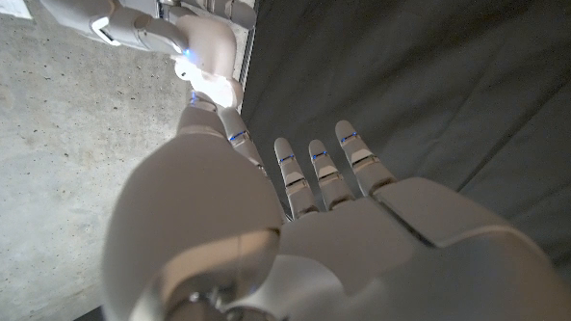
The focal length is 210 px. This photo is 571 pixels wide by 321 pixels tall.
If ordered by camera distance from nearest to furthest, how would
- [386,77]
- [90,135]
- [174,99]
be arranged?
[386,77] < [90,135] < [174,99]

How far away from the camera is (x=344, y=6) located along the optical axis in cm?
52.0

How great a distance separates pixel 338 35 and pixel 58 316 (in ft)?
4.922

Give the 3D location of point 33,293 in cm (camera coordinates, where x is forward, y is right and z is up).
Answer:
(79.2, -94.5, -45.8)

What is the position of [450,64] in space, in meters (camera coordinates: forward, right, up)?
(0.412, 0.314, 0.169)

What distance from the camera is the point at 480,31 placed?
1.229ft

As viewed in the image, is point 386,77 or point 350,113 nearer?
point 386,77

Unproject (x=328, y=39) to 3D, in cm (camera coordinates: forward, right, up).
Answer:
(56.6, 11.3, 29.3)

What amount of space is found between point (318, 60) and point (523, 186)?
500 millimetres

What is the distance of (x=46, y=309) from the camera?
0.866 meters

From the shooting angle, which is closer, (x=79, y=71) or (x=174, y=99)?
(x=79, y=71)

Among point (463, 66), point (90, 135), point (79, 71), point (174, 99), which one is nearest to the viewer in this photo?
point (463, 66)

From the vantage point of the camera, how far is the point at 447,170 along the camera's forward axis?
0.461 m

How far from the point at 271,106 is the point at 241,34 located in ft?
0.864

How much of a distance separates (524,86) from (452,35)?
0.139 meters

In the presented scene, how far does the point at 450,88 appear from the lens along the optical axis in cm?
42.2

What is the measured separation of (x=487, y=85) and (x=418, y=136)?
0.136 meters

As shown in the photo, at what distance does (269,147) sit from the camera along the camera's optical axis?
33.00 inches

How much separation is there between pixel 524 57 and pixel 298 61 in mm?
474

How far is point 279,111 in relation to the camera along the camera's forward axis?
0.753 m

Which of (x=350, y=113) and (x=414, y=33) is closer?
(x=414, y=33)

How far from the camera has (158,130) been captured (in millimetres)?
799

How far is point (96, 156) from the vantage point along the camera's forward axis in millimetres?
704
